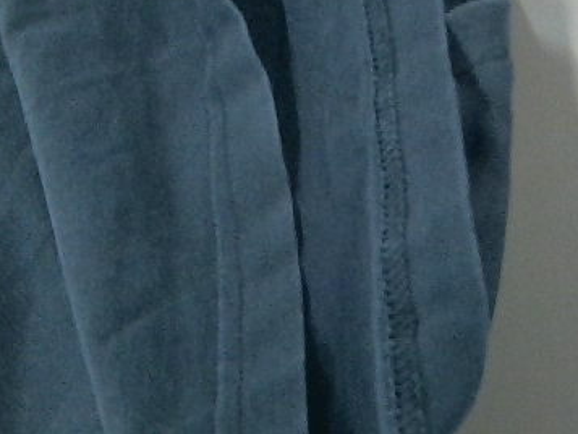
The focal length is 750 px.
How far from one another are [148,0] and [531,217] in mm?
134

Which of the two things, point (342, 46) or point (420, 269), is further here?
point (342, 46)

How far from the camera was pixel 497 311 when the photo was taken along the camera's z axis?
0.18 m

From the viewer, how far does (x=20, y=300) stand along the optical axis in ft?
0.77

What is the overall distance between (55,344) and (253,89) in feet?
0.31

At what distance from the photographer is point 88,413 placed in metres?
0.21

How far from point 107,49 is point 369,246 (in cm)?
11.4

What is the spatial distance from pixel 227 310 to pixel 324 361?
0.102ft

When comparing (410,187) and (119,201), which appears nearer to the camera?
(410,187)

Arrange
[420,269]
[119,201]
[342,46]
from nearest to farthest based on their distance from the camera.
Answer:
1. [420,269]
2. [342,46]
3. [119,201]

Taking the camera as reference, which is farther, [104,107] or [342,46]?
[104,107]

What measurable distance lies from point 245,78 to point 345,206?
0.180 feet

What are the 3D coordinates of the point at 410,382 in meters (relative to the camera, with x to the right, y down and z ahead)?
(0.024, 0.033, 0.145)

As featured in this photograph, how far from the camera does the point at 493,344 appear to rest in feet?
0.57

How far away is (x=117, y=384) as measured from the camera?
195mm

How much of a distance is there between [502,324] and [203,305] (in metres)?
0.08

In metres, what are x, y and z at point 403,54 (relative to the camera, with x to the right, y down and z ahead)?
(0.027, -0.038, 0.173)

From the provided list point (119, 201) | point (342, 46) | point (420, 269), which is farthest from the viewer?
point (119, 201)

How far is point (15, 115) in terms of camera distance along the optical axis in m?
0.25

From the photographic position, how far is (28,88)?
0.760 ft

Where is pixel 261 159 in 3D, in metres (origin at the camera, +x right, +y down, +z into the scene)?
(-0.007, -0.015, 0.198)

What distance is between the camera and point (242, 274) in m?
0.19

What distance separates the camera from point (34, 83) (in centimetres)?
23.1
